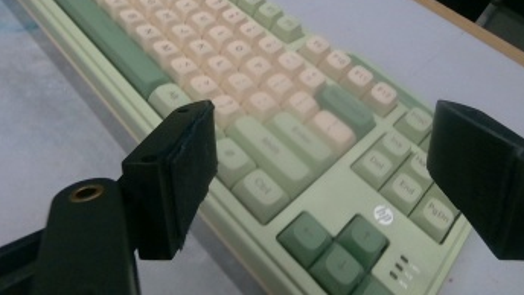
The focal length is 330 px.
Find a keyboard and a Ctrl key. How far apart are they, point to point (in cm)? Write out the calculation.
Keyboard: pixel (326, 209), depth ≈ 16.1 cm
Ctrl key: pixel (262, 196), depth ≈ 15.0 cm
Difference in the image plane ≈ 3.1 cm
Depth difference = 16.1 - 15.0 = 1.1 cm
Straight-line distance = √(difference in the image plane² + depth difference²) = √(3.1² + 1.1²) = 3.3 cm
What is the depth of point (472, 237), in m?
0.200
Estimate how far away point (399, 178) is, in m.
0.174
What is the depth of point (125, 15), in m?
0.211
